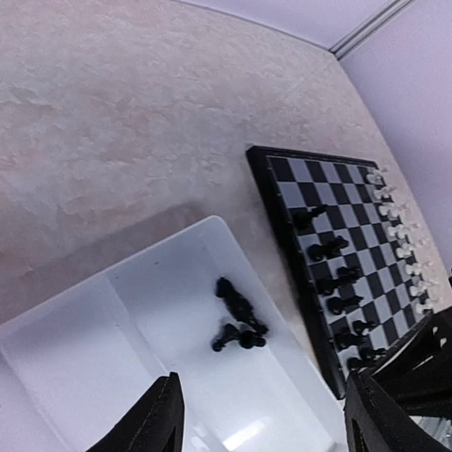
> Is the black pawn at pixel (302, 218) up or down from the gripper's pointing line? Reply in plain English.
For pointing at the black pawn at pixel (302, 218), the required vertical shift in gripper coordinates is down.
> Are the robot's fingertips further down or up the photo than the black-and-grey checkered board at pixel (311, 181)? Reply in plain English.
In the photo, the robot's fingertips appear further down.
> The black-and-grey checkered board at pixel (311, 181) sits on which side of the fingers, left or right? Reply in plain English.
Aligning the TCP with the black-and-grey checkered board at pixel (311, 181) requires a shift to the right.
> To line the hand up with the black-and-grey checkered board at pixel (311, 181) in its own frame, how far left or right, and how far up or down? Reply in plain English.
The in-plane displacement from the gripper axis to the black-and-grey checkered board at pixel (311, 181) amounts to 0.06 m right and 0.04 m down.
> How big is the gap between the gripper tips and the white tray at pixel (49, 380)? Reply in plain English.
The white tray at pixel (49, 380) sits 0.16 m from the gripper's fingertips.
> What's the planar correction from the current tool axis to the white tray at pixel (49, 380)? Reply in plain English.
Aligning the claw with the white tray at pixel (49, 380) in the gripper's own frame takes 0.13 m left and 0.07 m down.
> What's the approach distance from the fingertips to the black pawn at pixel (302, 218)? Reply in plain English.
Only counting the approach direction, the black pawn at pixel (302, 218) is forward of the fingertip plane by 0.25 m.
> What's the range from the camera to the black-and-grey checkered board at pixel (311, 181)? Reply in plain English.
The black-and-grey checkered board at pixel (311, 181) lies at roughly 0.40 m from the camera.
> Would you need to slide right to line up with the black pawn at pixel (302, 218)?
yes
